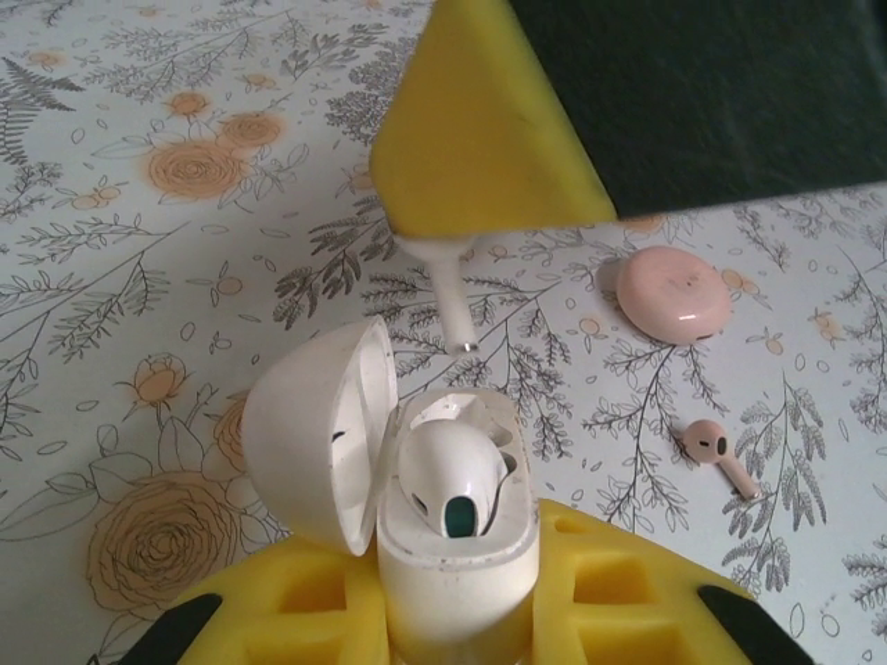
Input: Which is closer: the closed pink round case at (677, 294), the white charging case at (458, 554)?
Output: the white charging case
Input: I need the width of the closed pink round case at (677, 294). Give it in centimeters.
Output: roughly 5.0 cm
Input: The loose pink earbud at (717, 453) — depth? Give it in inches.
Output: roughly 7.4 in
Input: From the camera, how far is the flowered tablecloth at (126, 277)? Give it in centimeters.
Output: roughly 20.5 cm
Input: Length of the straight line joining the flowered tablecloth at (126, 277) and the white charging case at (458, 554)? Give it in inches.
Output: roughly 7.8 in
